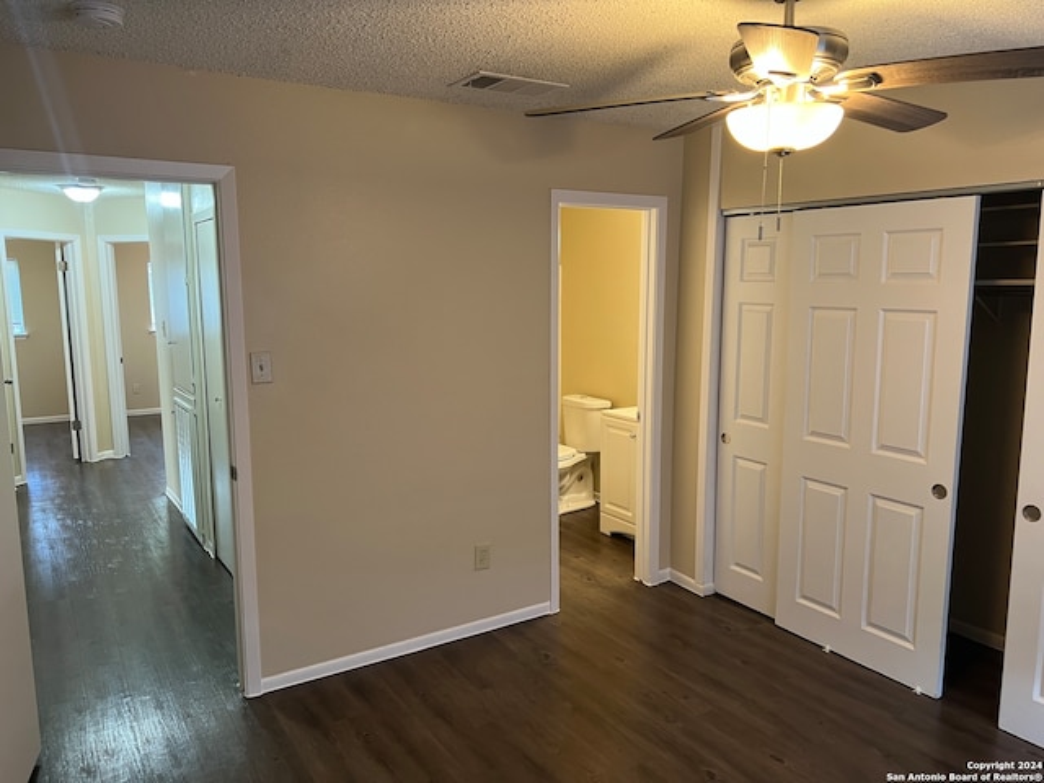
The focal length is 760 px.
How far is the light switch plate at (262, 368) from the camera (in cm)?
294.1
